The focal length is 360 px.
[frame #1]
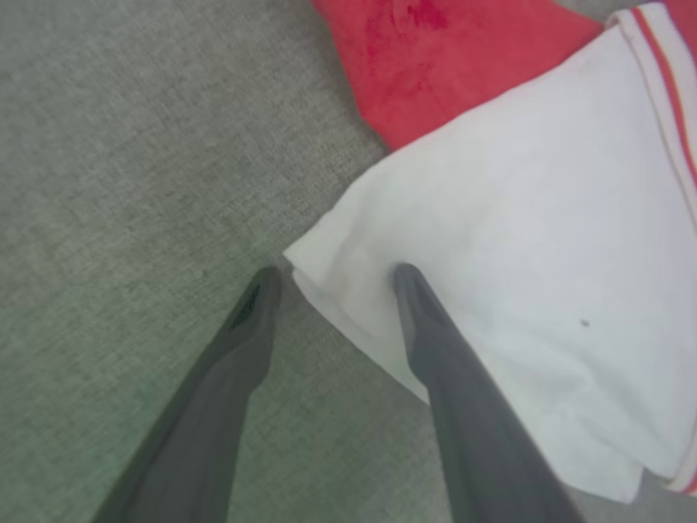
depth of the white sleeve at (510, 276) Around 97 mm
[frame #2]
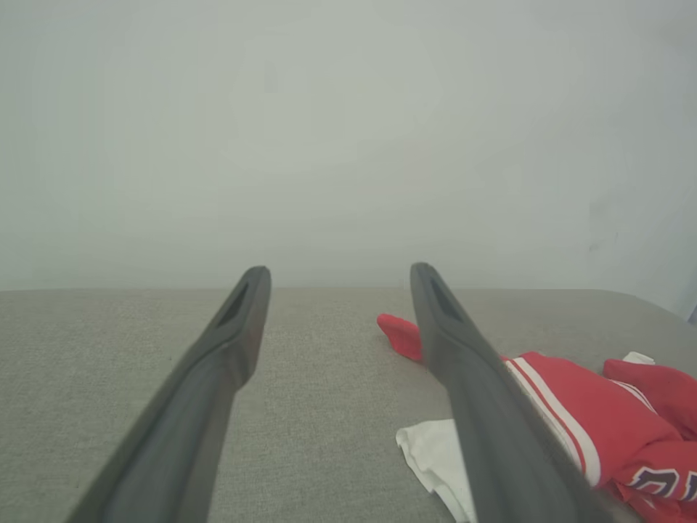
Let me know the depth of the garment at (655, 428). Around 240 mm
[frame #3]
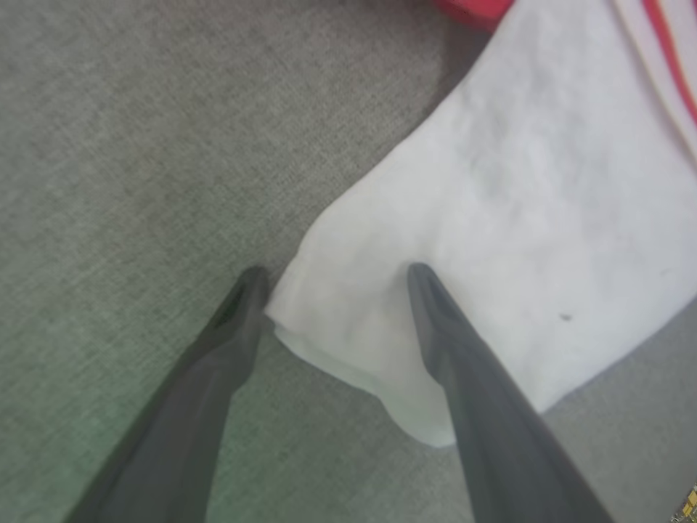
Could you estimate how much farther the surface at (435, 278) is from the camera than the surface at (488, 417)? Around 30 mm
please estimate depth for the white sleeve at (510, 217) Around 109 mm
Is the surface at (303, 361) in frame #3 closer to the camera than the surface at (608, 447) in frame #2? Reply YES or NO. YES
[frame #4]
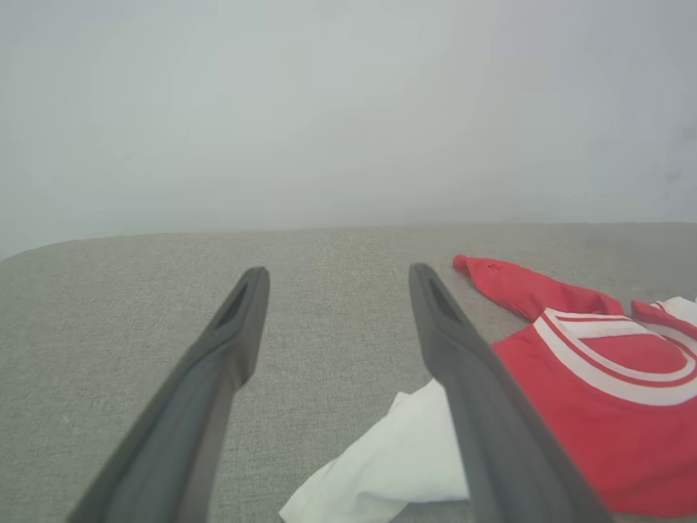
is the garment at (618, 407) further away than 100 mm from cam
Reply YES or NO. YES
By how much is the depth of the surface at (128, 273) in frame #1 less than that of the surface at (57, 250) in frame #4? 333 mm
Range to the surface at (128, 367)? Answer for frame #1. Around 85 mm
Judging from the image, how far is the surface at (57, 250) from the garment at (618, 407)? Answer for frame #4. Around 554 mm
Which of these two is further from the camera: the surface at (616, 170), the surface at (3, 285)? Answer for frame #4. The surface at (616, 170)
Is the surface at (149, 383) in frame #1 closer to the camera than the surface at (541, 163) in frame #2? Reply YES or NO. YES
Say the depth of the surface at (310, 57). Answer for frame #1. Around 87 mm
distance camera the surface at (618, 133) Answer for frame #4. Around 649 mm
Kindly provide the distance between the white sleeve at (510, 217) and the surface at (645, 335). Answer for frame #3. Around 72 mm
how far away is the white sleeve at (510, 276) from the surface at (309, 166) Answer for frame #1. Around 61 mm
